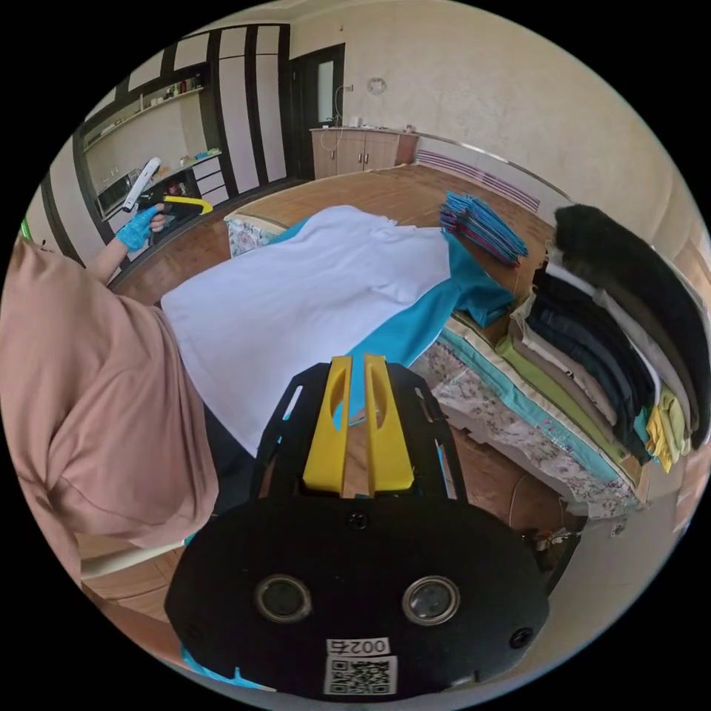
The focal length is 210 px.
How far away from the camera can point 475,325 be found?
0.514 metres

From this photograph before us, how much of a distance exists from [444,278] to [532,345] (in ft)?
0.979

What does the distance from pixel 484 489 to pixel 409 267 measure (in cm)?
111.3

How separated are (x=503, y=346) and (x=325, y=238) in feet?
2.002

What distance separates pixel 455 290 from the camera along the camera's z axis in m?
0.501

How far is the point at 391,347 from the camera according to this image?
44.3 cm

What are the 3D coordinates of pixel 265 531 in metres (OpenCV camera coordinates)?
(-0.024, 0.045, 0.040)

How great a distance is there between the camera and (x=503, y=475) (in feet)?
2.843

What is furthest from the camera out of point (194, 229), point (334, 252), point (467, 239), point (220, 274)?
point (194, 229)

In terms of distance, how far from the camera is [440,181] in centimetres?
133.9

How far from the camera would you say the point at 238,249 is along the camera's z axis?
0.983m

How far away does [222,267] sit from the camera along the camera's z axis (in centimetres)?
47.3

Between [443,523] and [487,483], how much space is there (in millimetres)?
1214

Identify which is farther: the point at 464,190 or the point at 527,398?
the point at 464,190

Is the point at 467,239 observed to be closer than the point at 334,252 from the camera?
No

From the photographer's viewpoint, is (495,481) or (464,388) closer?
(464,388)

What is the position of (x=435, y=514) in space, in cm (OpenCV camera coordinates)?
(2.1, 4.2, 4.5)

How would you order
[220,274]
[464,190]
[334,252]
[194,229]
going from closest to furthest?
[220,274] < [334,252] < [464,190] < [194,229]

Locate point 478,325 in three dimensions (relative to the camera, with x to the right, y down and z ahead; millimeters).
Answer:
(336, -93, 514)

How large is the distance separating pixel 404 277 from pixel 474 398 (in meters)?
0.437

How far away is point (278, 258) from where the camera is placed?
0.530 m

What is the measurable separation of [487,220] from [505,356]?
0.584 m

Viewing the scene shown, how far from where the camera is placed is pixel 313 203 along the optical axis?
0.854 m
